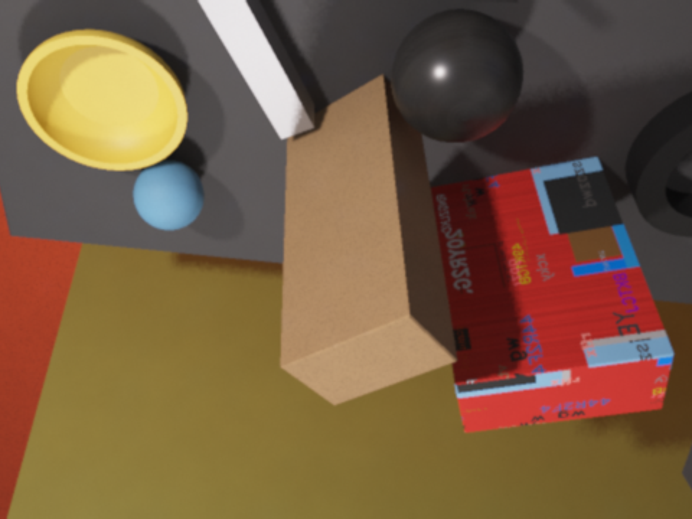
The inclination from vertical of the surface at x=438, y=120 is 67°.
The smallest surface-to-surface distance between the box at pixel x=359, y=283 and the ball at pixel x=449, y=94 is 0.7 cm.
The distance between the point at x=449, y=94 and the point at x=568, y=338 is 14.3 cm.
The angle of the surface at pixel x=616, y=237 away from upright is 0°.
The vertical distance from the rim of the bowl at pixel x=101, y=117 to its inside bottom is 1.8 cm.
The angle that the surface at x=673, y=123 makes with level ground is 90°.
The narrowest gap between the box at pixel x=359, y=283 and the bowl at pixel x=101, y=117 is 6.0 cm.
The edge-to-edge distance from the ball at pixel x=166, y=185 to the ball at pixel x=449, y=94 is 13.4 cm.
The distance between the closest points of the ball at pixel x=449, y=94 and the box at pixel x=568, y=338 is 7.3 cm.
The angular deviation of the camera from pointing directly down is 49°.
